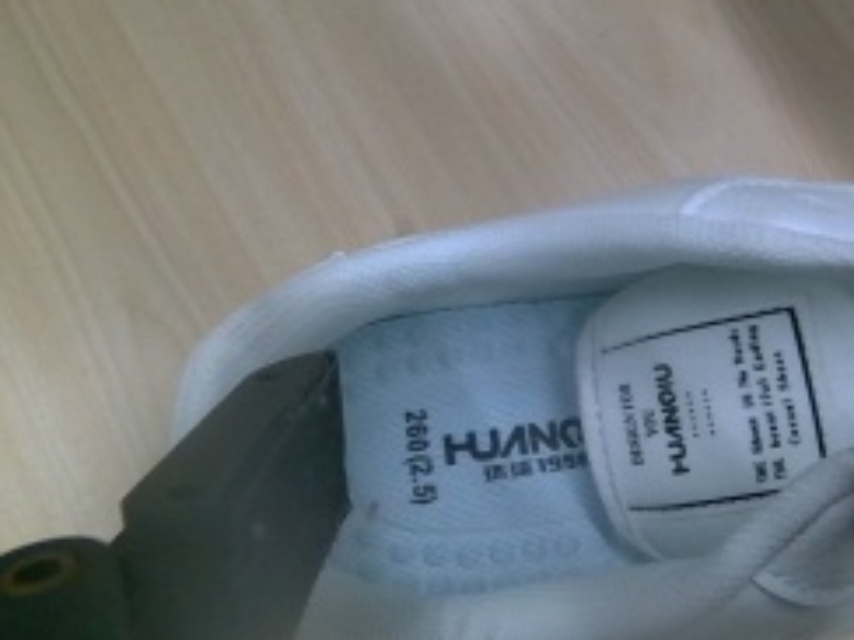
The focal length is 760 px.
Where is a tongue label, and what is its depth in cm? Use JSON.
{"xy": [705, 393], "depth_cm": 14.6}
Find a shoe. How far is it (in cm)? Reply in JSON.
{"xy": [607, 354], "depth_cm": 15.3}
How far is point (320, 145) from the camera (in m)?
0.226
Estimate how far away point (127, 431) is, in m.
0.215
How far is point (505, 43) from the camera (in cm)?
22.9
